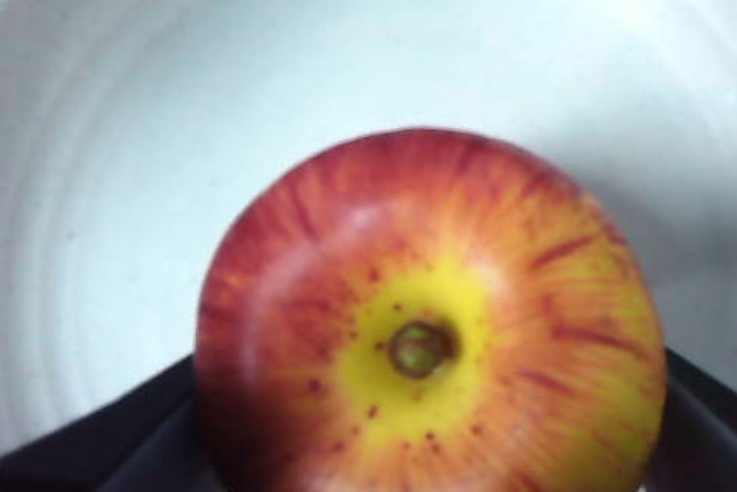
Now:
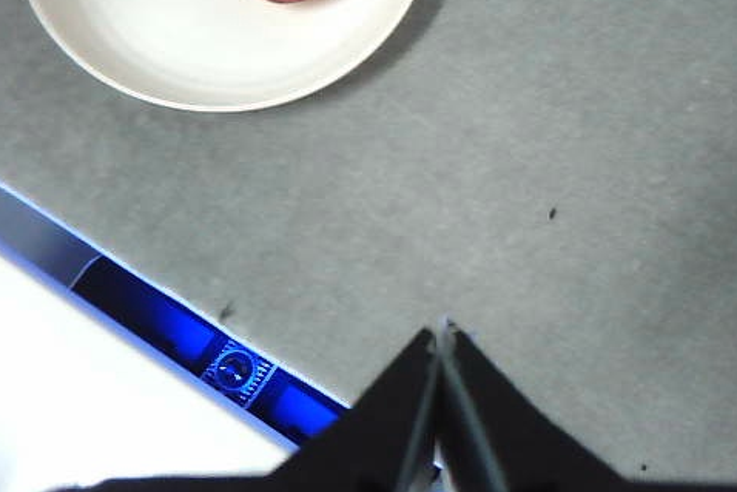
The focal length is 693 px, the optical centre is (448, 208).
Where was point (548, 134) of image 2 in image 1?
out of view
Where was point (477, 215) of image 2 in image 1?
out of view
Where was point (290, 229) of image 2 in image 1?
out of view
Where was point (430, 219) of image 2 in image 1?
out of view
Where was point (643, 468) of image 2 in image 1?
out of view
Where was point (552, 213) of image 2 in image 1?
out of view
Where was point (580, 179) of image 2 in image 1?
out of view
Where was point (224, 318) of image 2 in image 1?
out of view
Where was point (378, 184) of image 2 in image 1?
out of view
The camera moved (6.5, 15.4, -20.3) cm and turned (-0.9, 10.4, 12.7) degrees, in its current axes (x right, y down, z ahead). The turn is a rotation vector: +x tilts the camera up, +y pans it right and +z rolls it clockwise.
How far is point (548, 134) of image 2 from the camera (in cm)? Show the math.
Match in image 1: out of view, so can't triangulate
Depth by eye ≈ 34.7 cm
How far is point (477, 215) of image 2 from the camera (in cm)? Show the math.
Match in image 1: out of view, so can't triangulate
Depth by eye ≈ 34.1 cm
